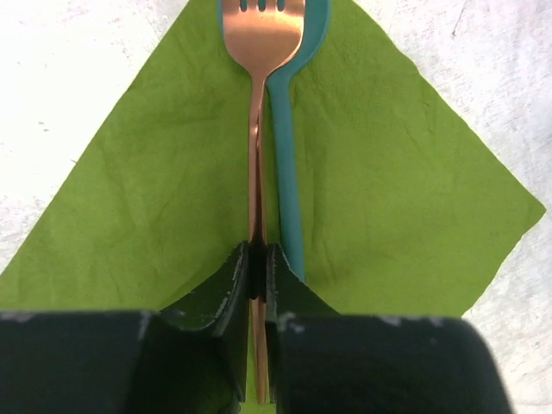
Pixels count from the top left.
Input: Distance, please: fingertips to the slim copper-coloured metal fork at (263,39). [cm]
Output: roughly 8 cm
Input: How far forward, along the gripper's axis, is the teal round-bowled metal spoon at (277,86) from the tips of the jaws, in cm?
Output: roughly 4 cm
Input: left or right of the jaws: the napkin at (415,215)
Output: right
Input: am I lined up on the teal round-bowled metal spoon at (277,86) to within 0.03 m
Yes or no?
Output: no
